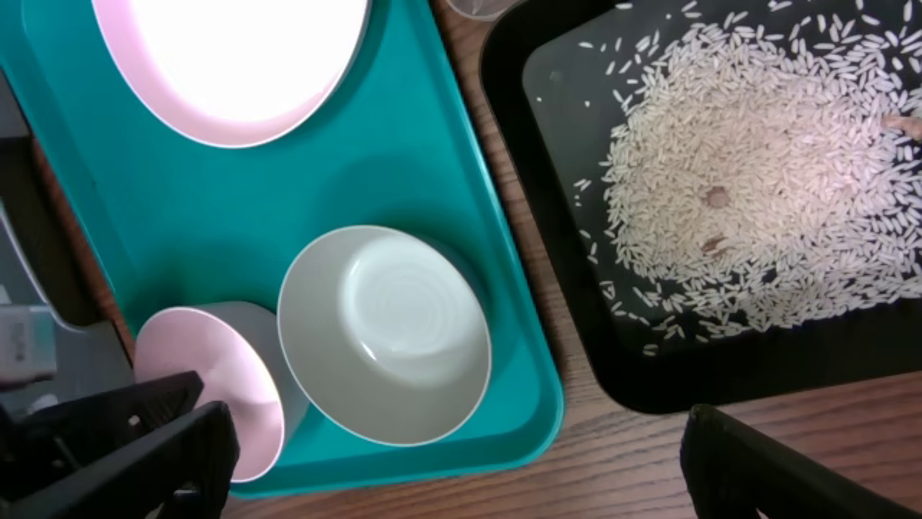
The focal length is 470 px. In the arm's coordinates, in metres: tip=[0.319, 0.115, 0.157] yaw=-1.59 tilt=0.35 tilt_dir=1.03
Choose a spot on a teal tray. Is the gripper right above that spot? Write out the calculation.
Teal tray: at (199, 215)
Going straight down, the gripper lands at: (548, 256)
Gap right in the image ≈ -0.239 m
Gap up in the image ≈ 0.004 m
Image right, in the arm's axes = (cos(yaw), sin(yaw)) = (cos(-1.59), sin(-1.59)) = (-0.019, -1.000)
Image up, in the arm's axes = (-sin(yaw), cos(yaw)) = (1.000, -0.019)
Move = gap right * image right + gap up * image up = -0.239 * (-0.019, -1.000) + 0.004 * (1.000, -0.019) = (0.009, 0.239) m
Target = tip + move = (0.319, 0.115) + (0.009, 0.239) = (0.328, 0.354) m
Length of the move = sqrt(0.009^2 + 0.239^2) = 0.239 m
Lined up (within 0.02 m)? 0.239 >= 0.02, so no
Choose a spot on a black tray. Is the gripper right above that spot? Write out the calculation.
Black tray: at (859, 346)
Going straight down, the gripper lands at: (548, 256)
Gap right in the image ≈ 0.133 m
Gap up in the image ≈ -0.027 m
Image right, in the arm's axes = (cos(yaw), sin(yaw)) = (cos(-1.59), sin(-1.59)) = (-0.019, -1.000)
Image up, in the arm's axes = (-sin(yaw), cos(yaw)) = (1.000, -0.019)
Move = gap right * image right + gap up * image up = 0.133 * (-0.019, -1.000) + (-0.027) * (1.000, -0.019) = (-0.030, -0.132) m
Target = tip + move = (0.319, 0.115) + (-0.030, -0.132) = (0.289, -0.017) m
Length of the move = sqrt((-0.030)^2 + (-0.132)^2) = 0.135 m
Lined up (within 0.02 m)? 0.135 >= 0.02, so no
